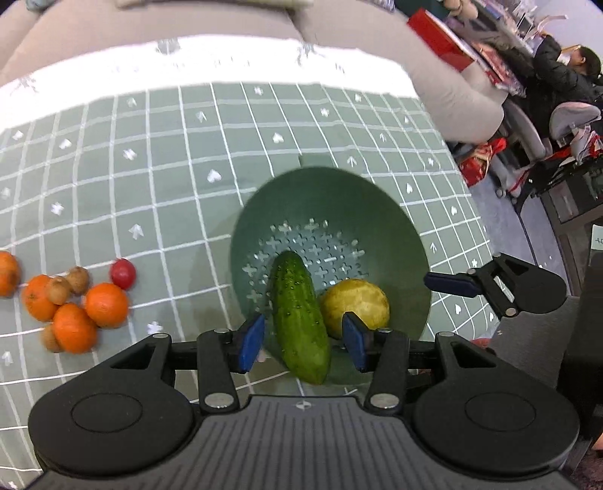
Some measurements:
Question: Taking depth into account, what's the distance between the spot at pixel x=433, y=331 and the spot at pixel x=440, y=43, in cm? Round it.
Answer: 96

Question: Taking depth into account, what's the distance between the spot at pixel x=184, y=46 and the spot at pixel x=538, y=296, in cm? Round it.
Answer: 56

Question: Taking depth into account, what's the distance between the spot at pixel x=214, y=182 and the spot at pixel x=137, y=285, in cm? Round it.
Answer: 14

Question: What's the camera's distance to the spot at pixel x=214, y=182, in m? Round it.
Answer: 0.30

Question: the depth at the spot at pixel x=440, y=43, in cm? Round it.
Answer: 69

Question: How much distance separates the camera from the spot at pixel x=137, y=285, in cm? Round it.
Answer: 24

